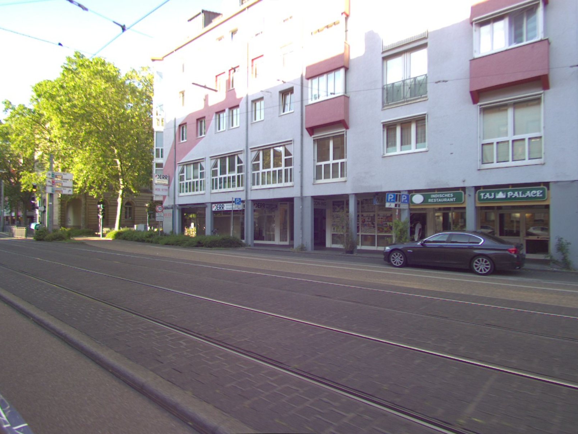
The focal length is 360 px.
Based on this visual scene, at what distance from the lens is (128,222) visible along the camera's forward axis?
182ft

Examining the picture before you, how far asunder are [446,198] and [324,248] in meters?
10.1

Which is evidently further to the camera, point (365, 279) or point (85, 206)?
point (85, 206)

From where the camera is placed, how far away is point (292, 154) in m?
21.3

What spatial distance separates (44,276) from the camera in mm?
9514

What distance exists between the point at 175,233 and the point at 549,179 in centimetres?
2499

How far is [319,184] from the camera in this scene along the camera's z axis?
66.1 feet

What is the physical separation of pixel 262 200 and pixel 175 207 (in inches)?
396

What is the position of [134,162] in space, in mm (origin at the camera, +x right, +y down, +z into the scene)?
(-15116, -5146, 34813)

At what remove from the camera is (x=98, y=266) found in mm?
12068

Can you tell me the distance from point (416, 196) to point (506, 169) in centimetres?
362

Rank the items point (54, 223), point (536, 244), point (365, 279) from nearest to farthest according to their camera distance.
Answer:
point (365, 279) → point (536, 244) → point (54, 223)

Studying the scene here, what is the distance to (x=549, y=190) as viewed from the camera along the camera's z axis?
13.4m

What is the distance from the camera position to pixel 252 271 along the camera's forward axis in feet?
35.9

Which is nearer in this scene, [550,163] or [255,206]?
[550,163]

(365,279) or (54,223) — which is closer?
(365,279)

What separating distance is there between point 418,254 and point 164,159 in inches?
945

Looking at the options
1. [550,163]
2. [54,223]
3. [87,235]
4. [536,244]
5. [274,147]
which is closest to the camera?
[550,163]

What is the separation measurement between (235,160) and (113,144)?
47.4 ft

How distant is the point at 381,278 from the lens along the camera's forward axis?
1072 centimetres

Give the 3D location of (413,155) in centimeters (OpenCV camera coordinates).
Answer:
(565, -274, 1668)

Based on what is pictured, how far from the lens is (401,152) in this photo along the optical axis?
17.2 metres

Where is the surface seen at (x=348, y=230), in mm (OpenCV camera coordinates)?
(3009, 682, 18381)
